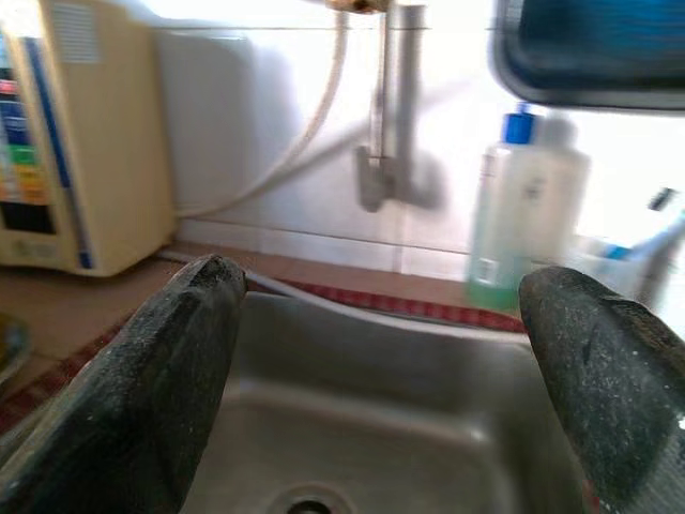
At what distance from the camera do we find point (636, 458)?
63 mm

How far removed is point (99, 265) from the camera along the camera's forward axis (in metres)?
0.456

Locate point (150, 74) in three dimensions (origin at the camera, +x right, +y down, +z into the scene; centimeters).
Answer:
(-22.9, -20.9, 50.6)

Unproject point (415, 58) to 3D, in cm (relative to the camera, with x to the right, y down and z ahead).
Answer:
(7.8, -20.6, 45.8)

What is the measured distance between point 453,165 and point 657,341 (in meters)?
0.442

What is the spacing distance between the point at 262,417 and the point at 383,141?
360 millimetres

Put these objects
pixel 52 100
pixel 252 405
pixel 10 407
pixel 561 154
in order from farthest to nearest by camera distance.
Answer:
pixel 252 405 > pixel 561 154 > pixel 52 100 > pixel 10 407

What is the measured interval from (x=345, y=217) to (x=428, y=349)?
19.2 cm

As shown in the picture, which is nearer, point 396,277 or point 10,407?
point 10,407

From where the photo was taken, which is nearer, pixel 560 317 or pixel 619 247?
pixel 560 317

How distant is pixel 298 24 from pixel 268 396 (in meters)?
0.445

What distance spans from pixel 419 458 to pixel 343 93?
421 mm

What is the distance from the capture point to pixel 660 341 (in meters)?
0.065

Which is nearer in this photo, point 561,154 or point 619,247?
point 619,247

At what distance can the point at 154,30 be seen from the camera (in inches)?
20.73

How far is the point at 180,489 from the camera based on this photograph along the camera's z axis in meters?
0.068

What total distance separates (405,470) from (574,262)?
28.4 cm

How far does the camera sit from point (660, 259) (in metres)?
0.436

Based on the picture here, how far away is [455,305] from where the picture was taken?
0.477m

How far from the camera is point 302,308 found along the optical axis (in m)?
0.491

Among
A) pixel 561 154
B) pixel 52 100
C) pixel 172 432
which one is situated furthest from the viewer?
pixel 561 154

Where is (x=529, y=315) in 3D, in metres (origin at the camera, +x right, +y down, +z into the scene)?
(0.042, 0.015, 0.096)

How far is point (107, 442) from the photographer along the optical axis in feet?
0.172
